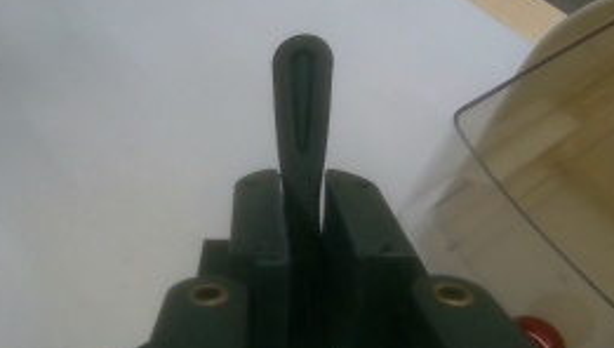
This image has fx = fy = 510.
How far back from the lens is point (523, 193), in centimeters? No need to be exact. Roughly 33 centimeters from the viewpoint.
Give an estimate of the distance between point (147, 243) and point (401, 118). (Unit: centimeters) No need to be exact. My estimate is 20 centimeters.
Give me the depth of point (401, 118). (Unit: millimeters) The camera is 378 millimeters from point (401, 118).
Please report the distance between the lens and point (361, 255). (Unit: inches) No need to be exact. That's 3 inches.
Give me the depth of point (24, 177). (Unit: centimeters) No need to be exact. 30 centimeters from the camera.
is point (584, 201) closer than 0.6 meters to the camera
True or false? True.
